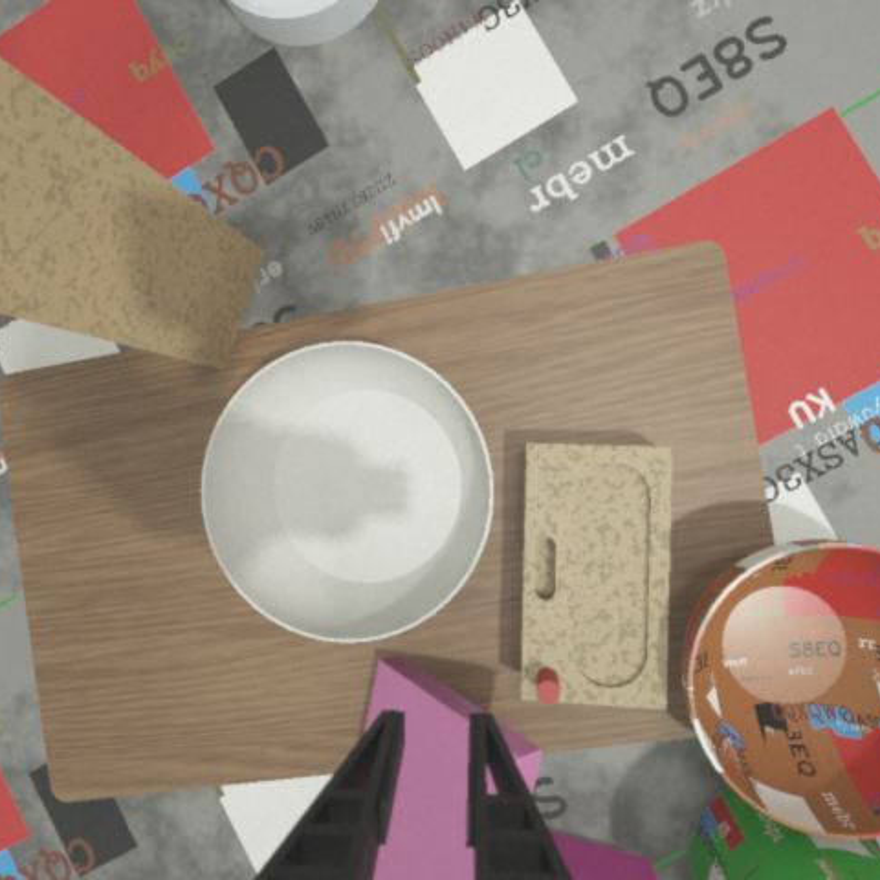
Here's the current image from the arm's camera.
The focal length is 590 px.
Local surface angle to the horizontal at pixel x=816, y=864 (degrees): 90 degrees
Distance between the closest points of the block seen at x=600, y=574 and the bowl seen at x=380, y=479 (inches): 0.6 inches
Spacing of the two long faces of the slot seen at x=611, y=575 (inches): 1.2 inches
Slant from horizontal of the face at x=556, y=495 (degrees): 0 degrees
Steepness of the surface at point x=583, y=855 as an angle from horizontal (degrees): 90 degrees
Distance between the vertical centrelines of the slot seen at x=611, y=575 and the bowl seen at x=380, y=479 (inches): 4.5 inches
